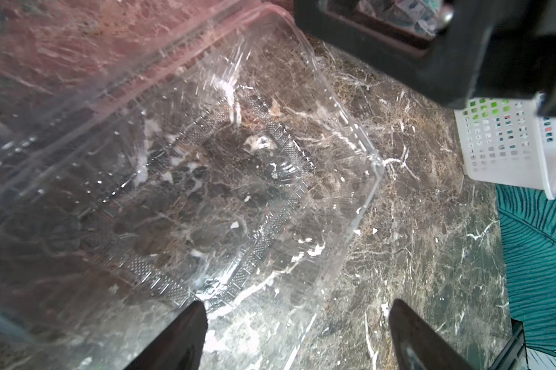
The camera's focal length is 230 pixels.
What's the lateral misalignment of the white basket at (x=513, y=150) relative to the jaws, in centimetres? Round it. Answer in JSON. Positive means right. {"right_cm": 32}
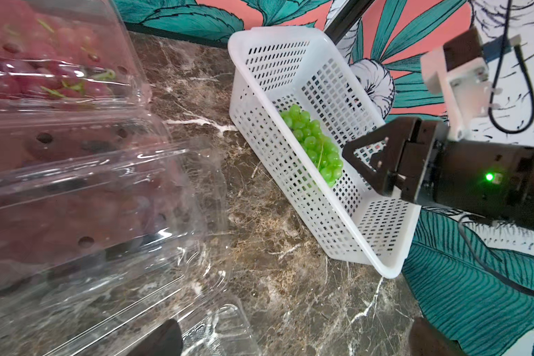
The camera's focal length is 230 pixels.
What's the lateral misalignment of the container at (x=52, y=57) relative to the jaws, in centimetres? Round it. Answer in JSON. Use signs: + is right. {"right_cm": -21}
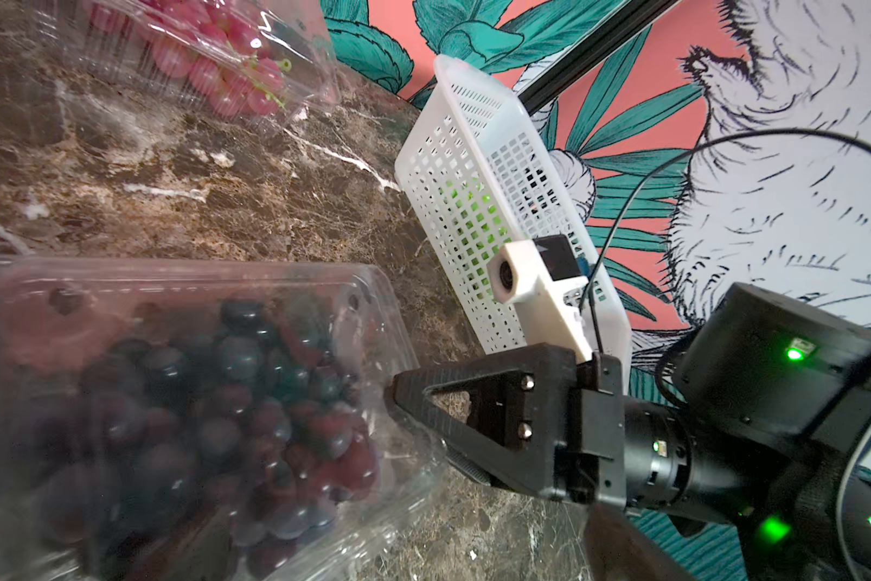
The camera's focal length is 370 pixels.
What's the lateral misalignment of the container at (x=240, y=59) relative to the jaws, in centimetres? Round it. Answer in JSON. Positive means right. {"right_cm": -10}
